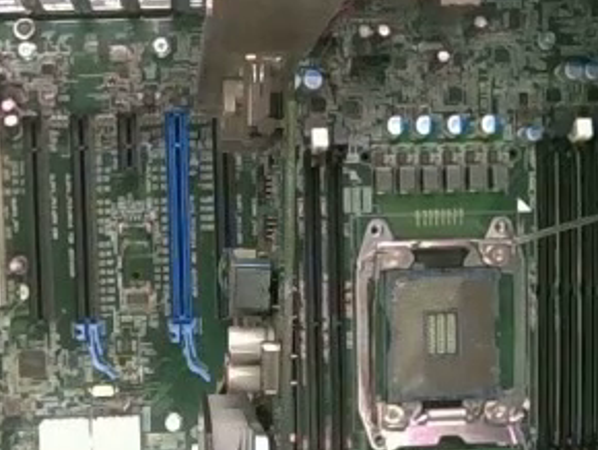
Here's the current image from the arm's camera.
**Question:** Guess how far the spot at pixel column 374, row 69 is from the lens.
**Answer:** 0.368 m

**Question:** Is the gap between the camera and the CPU socket @ column 448, row 333 smaller than 0.5 m? Write 1 for yes and 0 for no.
**Answer:** 1

**Question:** Compute the depth of the spot at pixel column 434, row 356 in camera coordinates.
**Answer:** 0.367 m

**Question:** How far does the spot at pixel column 89, row 13 lie from the point of view of this shot?
**Answer:** 0.354 m

**Question:** Let me know the depth of the spot at pixel column 347, row 362.
**Answer:** 0.363 m

**Question:** If you measured straight from the spot at pixel column 347, row 362 to the CPU socket @ column 448, row 333 with a ruler, what would you get?
**Answer:** 0.047 m

